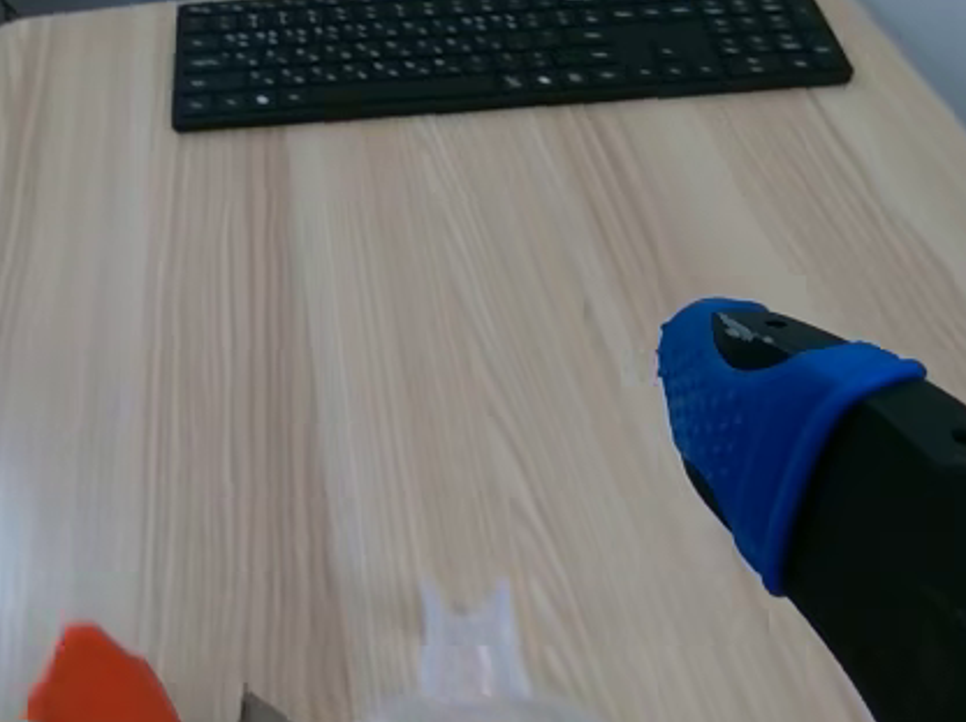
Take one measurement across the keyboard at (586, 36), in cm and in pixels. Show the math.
Actual size ≈ 41.5 cm
Edge pixels: (173, 66), (825, 19)
Size in the image = sqrt((825 - 173)^2 + (66 - 19)^2) = 654 px
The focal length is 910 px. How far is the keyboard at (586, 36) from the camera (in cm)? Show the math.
Depth = focal length * actual size / size in the image = 910 * 41.5 / 654 = 57.7 cm
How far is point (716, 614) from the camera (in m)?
0.350
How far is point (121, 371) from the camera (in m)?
0.433
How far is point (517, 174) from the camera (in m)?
0.512
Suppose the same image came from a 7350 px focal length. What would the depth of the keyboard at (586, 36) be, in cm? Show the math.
Depth = focal length * actual size / size in the image = 7350 * 41.5 / 654 = 466.4 cm
